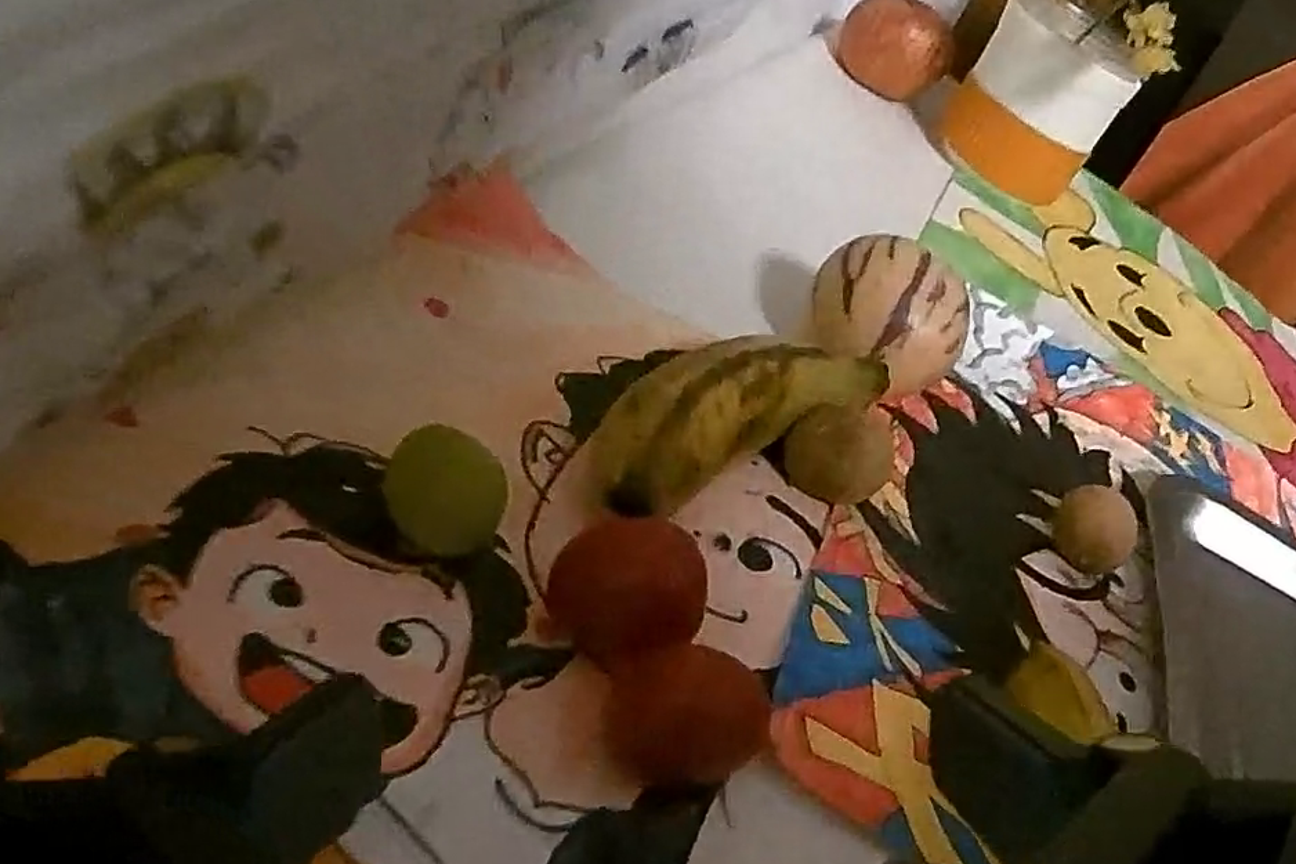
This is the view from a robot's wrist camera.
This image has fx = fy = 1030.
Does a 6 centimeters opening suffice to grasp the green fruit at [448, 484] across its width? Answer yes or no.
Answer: yes
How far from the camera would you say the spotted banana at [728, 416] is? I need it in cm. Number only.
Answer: 25
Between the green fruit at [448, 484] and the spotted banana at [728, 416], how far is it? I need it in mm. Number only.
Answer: 73
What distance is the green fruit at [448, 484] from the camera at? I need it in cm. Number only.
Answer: 21
